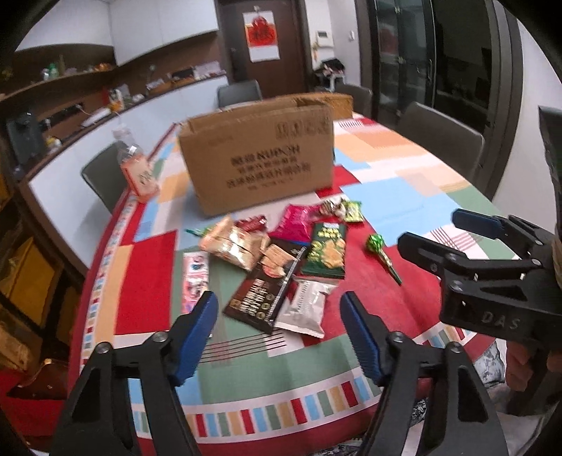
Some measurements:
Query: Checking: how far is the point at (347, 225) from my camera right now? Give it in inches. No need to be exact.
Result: 12 in
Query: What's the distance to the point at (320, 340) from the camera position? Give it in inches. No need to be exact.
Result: 8 in
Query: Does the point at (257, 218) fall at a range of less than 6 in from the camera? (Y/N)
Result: N
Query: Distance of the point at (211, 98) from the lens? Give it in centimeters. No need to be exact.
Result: 165 cm
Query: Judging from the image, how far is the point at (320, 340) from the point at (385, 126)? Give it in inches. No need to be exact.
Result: 85 in
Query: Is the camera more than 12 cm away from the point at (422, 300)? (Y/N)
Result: Y
